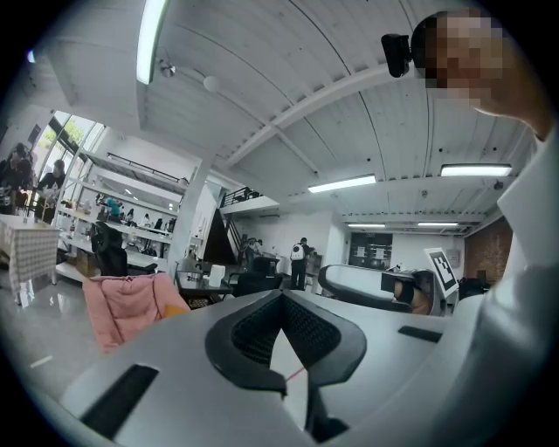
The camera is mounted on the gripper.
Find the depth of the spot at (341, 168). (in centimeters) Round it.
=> 219 centimeters
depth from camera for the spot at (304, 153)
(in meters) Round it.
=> 2.04 meters
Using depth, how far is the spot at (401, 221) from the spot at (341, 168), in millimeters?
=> 3015 millimeters
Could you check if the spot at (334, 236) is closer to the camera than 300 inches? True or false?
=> True
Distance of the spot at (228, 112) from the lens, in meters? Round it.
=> 1.43 meters
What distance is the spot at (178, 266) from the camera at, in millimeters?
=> 1727 millimeters
